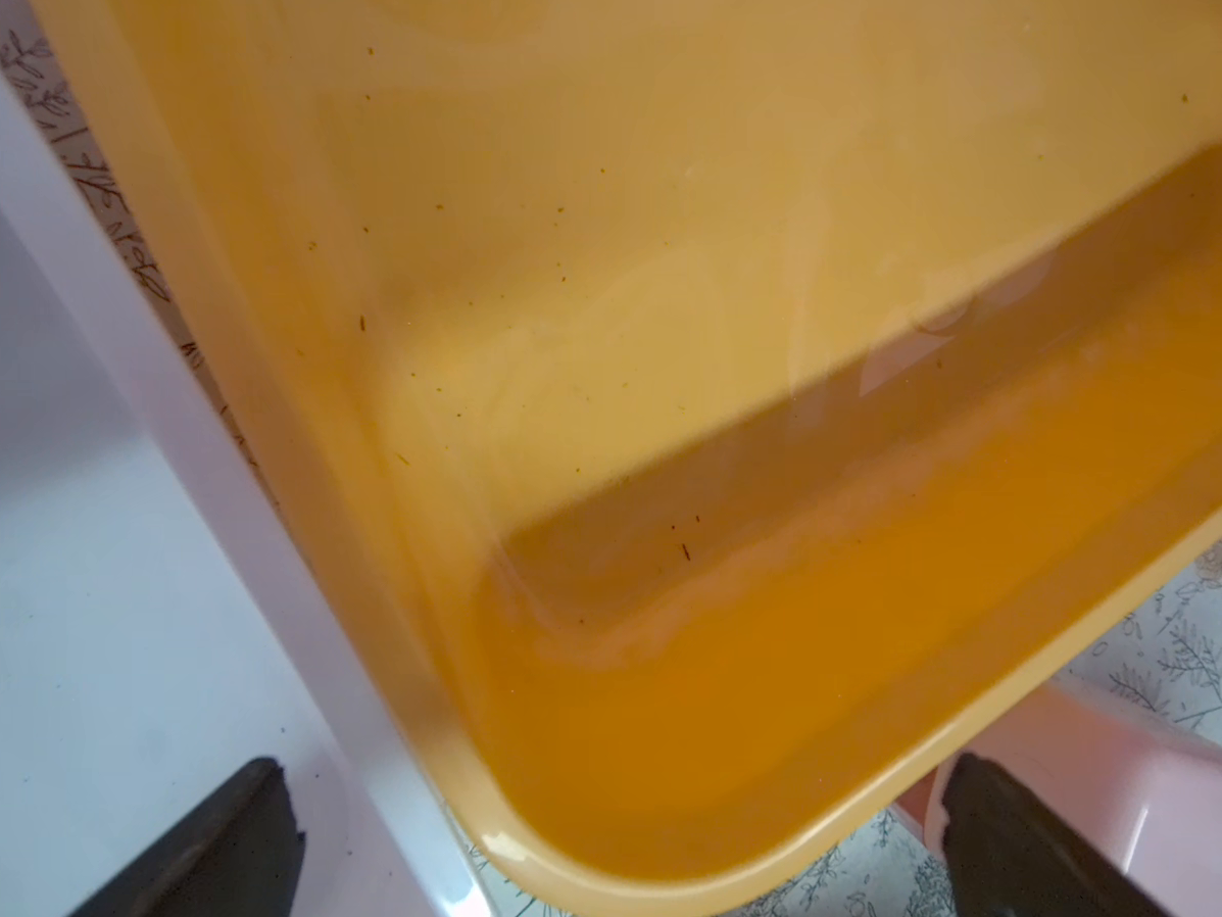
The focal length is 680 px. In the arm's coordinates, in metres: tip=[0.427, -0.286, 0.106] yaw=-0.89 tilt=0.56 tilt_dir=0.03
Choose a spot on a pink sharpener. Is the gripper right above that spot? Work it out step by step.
Pink sharpener: pixel (1161, 830)
Going straight down, the gripper lands at: (513, 596)
Error right in the picture ≈ 0.137 m
Error up in the picture ≈ -0.048 m
Picture right, in the arm's axes = (cos(yaw), sin(yaw)) = (cos(-0.89), sin(-0.89)) = (0.629, -0.777)
Picture up, in the arm's axes = (-sin(yaw), cos(yaw)) = (0.777, 0.629)
Move = error right * picture right + error up * picture up = 0.137 * (0.629, -0.777) + (-0.048) * (0.777, 0.629) = (0.049, -0.137) m
New position = tip + move = (0.427, -0.286) + (0.049, -0.137) = (0.476, -0.423) m
Length of the move = sqrt(0.049^2 + (-0.137)^2) = 0.145 m
Lined up (within 0.02 m)? 0.145 >= 0.02, so no
